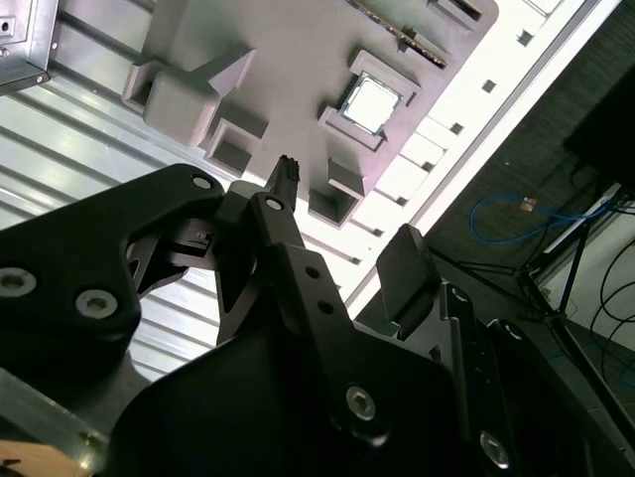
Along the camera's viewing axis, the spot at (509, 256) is 143.4 cm out.
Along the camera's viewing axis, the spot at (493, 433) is 7.2 cm out.
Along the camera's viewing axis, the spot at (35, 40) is 29.5 cm out.
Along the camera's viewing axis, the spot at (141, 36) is 30.2 cm out.
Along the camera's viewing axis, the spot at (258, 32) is 29.2 cm out.
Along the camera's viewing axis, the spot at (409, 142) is 34.0 cm out.
